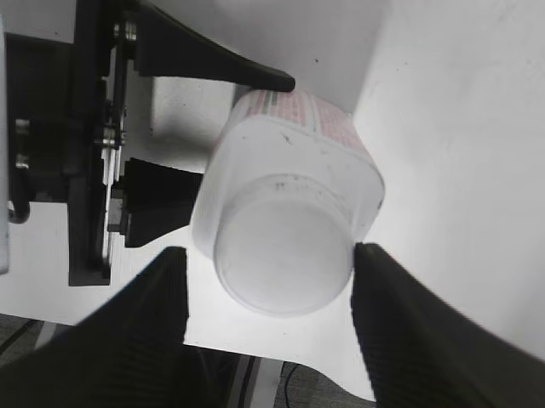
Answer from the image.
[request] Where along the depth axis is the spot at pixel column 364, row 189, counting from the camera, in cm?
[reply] 13.6 cm
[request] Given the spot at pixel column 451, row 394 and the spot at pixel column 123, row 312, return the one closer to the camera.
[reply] the spot at pixel column 451, row 394
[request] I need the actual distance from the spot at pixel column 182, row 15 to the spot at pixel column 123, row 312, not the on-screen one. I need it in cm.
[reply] 16.7 cm
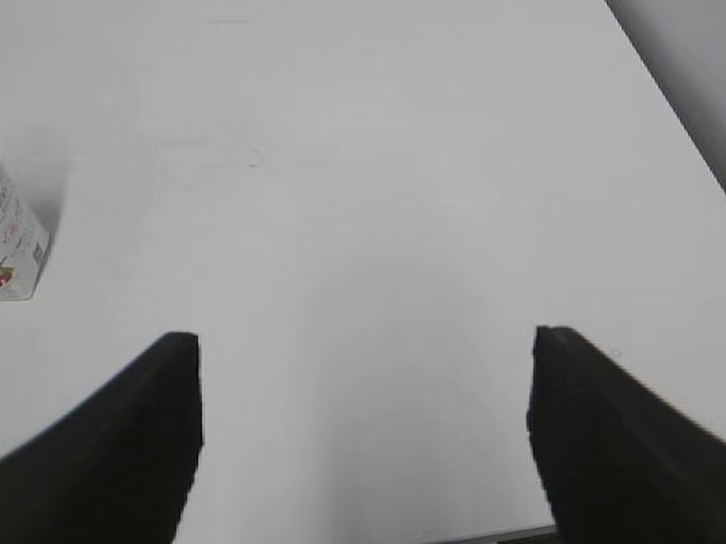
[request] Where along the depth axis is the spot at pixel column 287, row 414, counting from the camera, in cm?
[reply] 39.8 cm
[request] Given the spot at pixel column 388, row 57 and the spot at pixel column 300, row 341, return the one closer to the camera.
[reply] the spot at pixel column 300, row 341
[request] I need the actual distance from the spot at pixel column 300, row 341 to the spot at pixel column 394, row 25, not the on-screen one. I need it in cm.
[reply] 33.6 cm
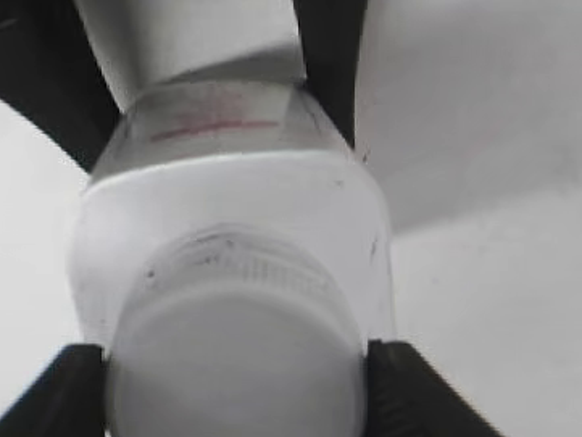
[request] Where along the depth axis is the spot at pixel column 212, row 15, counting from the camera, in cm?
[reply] 21.2 cm
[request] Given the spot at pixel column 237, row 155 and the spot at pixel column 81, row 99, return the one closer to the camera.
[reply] the spot at pixel column 237, row 155
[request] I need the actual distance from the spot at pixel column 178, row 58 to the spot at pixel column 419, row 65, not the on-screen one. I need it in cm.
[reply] 7.2 cm
